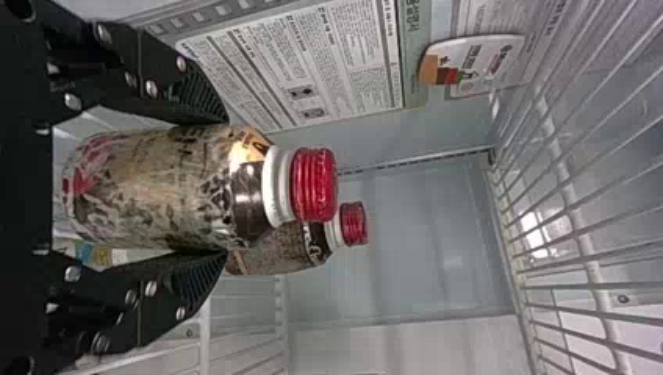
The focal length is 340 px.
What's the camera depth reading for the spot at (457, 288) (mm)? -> 401
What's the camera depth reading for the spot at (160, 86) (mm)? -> 129
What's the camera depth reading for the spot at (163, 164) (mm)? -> 149
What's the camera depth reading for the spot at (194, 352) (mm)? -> 259
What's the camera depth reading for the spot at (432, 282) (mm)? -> 409
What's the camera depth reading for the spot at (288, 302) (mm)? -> 437
